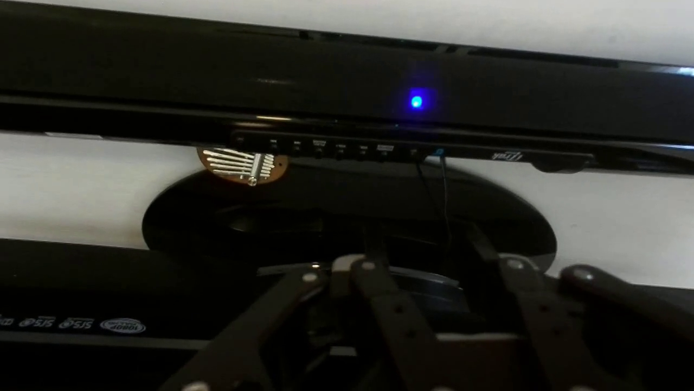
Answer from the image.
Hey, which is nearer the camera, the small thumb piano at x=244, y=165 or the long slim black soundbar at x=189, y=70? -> The long slim black soundbar is closer.
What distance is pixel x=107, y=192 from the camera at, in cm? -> Depth: 35.0 centimetres.
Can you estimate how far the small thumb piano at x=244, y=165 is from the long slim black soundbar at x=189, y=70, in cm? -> It comes to 9.1 centimetres.
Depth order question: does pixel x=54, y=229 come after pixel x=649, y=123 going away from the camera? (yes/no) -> Yes.
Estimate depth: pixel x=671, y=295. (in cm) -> 39.2 centimetres from the camera.
